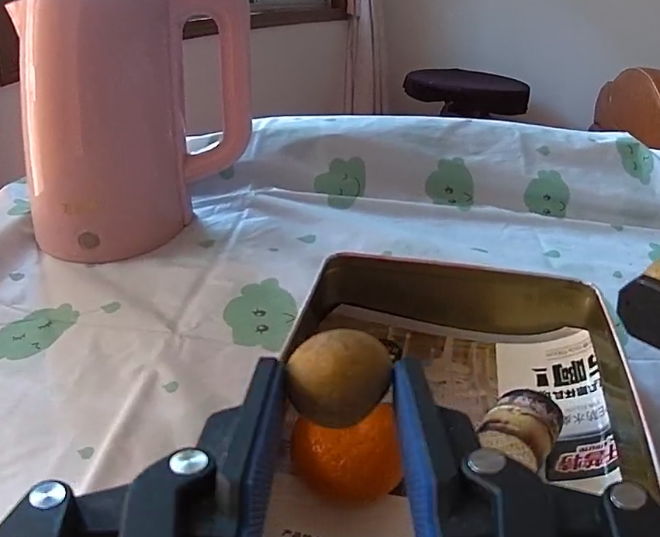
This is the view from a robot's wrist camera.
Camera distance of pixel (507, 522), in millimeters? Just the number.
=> 64
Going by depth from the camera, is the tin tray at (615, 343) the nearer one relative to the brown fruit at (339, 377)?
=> no
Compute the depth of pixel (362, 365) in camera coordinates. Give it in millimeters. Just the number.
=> 116
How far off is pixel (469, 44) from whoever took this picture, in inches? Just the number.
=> 88.7
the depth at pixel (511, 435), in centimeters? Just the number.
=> 16.5
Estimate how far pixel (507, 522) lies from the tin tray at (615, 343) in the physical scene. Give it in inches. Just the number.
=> 6.3
